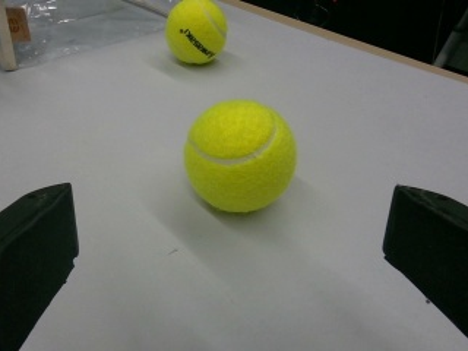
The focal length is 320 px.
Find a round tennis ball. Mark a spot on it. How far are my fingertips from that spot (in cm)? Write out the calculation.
Where the fingertips would meet: pixel (227, 193), depth ≈ 11.2 cm
Round tennis ball: pixel (240, 144), depth ≈ 15.8 cm
Ahead = object depth - fingertip depth = 15.8 - 11.2 = 4.6 cm
Right of the fingertips ≈ 1.0 cm
Down from the fingertips ≈ -2.2 cm
Straight-line distance = sqrt(ahead^2 + right^2 + down^2) = sqrt(4.6^2 + 1.0^2 + (-2.2)^2) = 5.2 cm
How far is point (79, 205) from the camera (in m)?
0.20
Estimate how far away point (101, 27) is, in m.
0.42
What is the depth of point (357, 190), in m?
0.22
